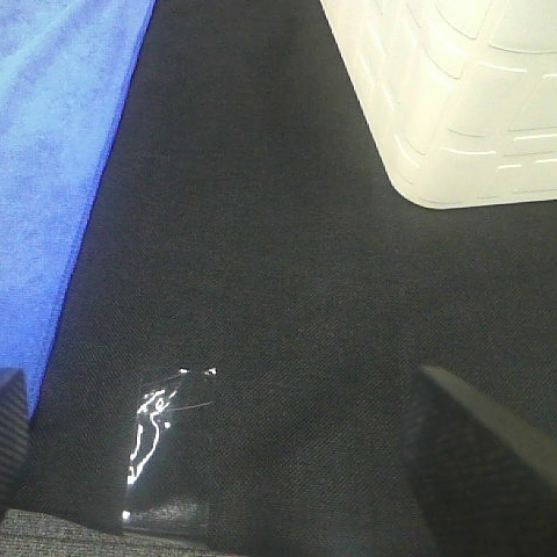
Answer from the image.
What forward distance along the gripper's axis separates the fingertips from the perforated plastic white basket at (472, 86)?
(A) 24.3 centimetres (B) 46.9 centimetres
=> (A) 24.3 centimetres
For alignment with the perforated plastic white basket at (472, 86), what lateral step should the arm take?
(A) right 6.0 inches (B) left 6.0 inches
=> (A) right 6.0 inches
